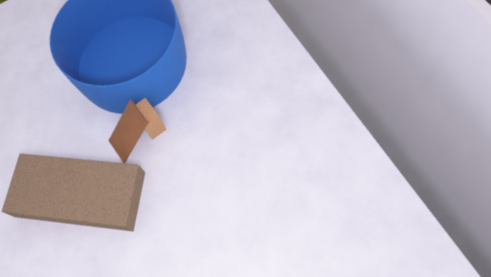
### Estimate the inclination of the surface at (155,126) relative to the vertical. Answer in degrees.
0

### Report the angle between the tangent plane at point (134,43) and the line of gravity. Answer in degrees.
90

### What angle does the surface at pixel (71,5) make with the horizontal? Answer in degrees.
89

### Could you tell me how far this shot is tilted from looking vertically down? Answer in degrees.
22

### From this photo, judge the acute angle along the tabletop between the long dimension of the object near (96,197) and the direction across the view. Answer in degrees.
6

